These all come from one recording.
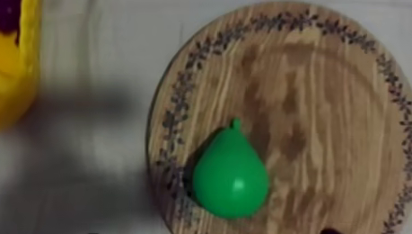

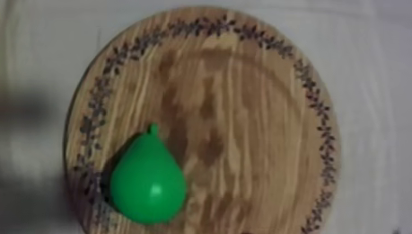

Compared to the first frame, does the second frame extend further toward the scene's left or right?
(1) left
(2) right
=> 2
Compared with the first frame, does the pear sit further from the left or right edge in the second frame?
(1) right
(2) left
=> 1
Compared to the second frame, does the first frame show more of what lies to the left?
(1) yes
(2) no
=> 1
